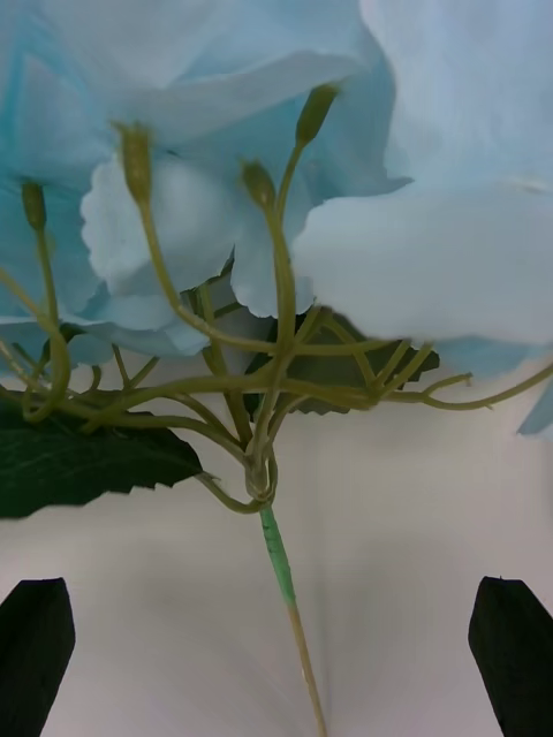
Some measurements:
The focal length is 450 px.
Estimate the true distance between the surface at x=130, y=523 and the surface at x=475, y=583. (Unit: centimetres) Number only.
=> 14.7
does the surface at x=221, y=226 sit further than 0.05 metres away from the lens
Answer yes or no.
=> Yes
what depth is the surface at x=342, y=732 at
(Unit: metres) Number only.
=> 0.200
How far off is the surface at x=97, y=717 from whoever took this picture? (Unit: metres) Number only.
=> 0.173
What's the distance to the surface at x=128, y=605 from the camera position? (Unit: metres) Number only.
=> 0.163
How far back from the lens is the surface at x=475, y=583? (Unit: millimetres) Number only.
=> 193
